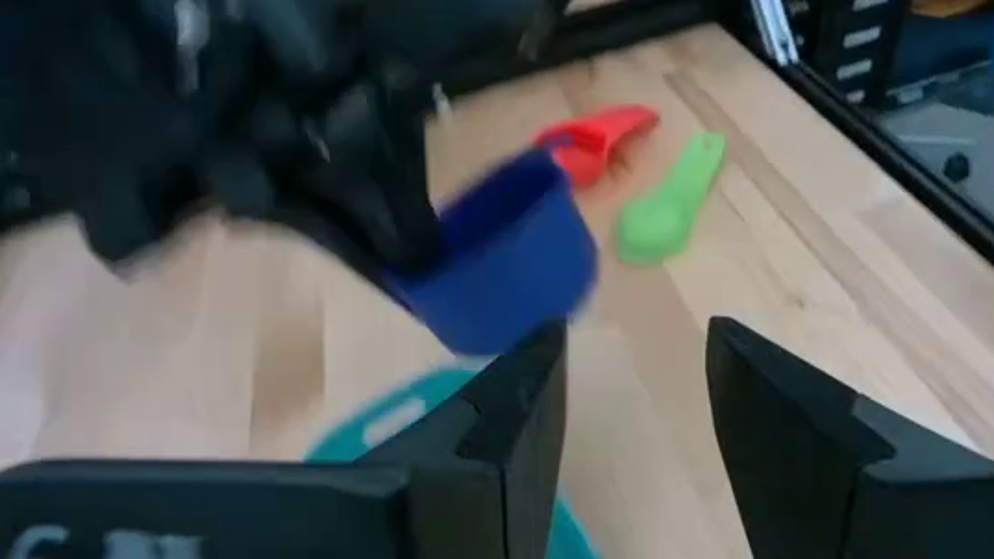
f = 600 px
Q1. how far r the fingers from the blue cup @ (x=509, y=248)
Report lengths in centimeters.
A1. I estimate 8.9 cm.

